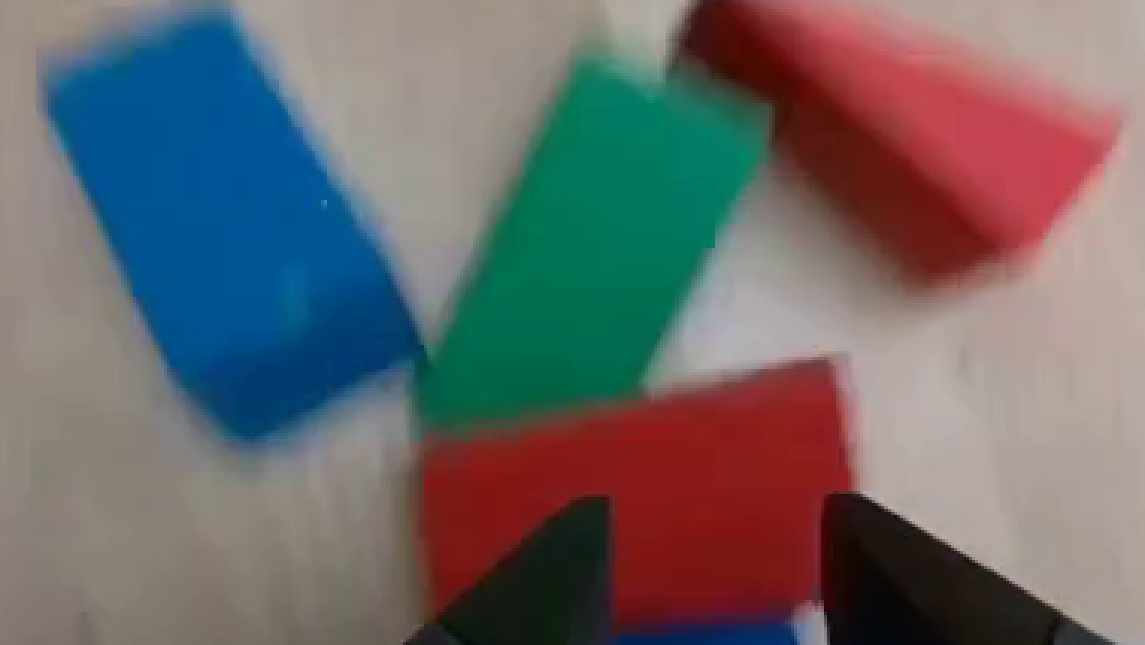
From the camera's angle, does the red wedge head right if it's pushed away from the green bar located at column 592, row 240?
yes
A person facing toward the camera: which side of the green bar located at column 592, row 240 is the blue bar located at column 225, row 207 on for them, right or left?
right
Would the red wedge mostly fit inside a crop of the image's left half?
no
